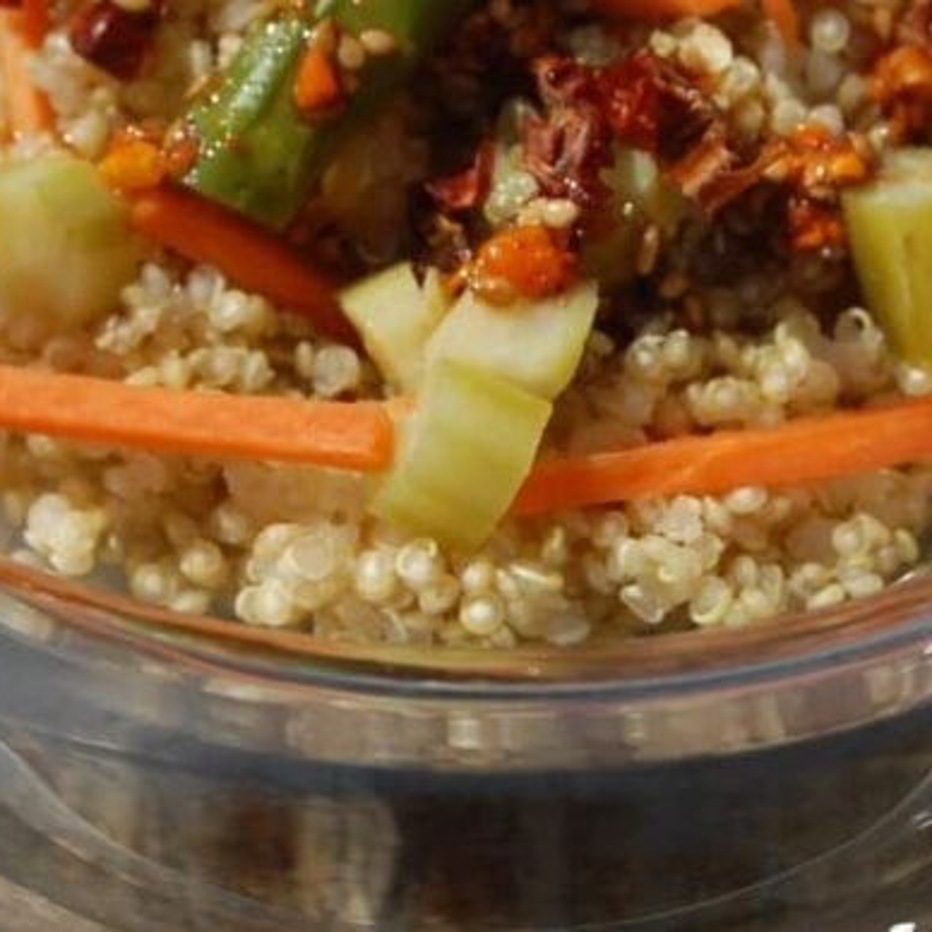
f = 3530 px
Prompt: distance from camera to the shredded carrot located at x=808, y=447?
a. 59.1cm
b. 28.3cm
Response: b

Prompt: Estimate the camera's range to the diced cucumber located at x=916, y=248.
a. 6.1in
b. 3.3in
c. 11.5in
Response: c

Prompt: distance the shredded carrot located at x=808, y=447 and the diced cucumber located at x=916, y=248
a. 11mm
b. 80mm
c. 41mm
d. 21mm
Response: d

